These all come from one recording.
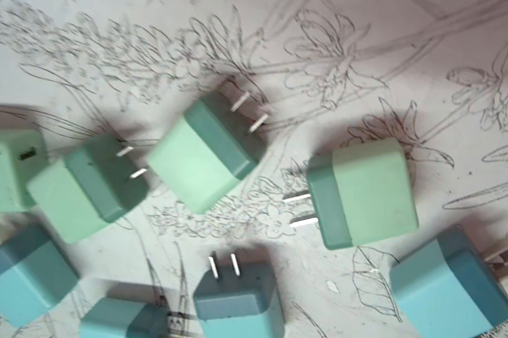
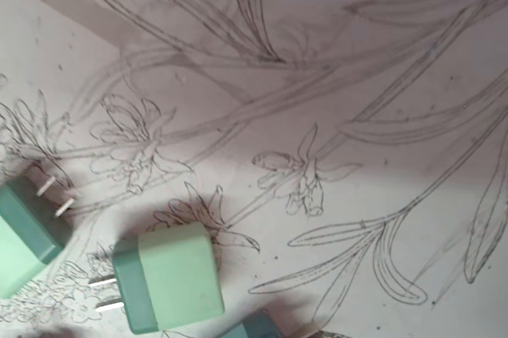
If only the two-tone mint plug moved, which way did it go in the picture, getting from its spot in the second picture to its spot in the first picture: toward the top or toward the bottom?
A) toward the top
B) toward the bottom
A) toward the top

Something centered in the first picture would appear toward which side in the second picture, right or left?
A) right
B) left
B) left

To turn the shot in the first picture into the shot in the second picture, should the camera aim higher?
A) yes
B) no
A) yes

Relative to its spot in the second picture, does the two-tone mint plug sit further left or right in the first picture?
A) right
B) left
A) right

